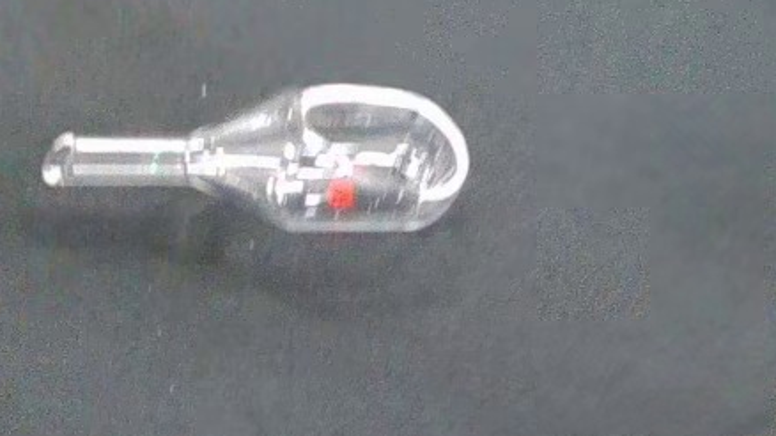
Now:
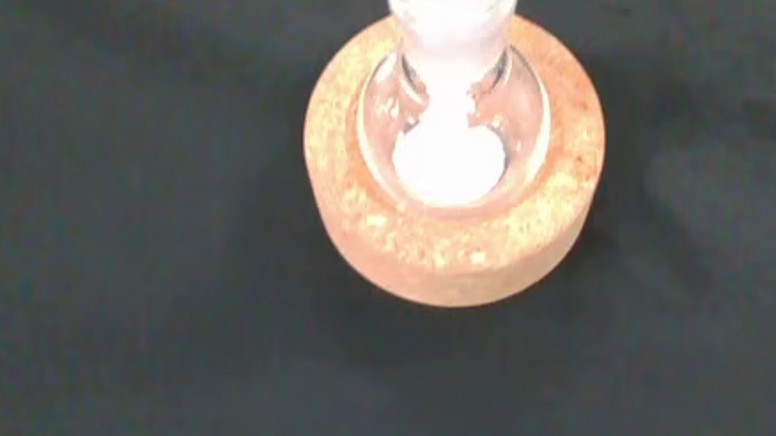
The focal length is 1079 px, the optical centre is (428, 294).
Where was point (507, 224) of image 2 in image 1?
out of view
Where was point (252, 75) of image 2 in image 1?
out of view
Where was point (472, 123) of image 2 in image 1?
out of view
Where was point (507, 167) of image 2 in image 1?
out of view
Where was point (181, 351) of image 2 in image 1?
out of view
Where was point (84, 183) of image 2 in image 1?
out of view
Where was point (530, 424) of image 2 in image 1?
out of view
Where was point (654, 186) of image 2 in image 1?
out of view
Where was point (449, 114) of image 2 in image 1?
out of view
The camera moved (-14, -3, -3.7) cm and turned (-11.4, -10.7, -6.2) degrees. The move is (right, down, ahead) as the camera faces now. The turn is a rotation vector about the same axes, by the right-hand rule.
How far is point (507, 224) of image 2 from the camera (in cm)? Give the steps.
Same point in image 1: out of view, so can't triangulate
Estimated depth: about 27.7 cm
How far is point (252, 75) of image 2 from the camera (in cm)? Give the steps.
Same point in image 1: out of view, so can't triangulate
Estimated depth: about 32.3 cm
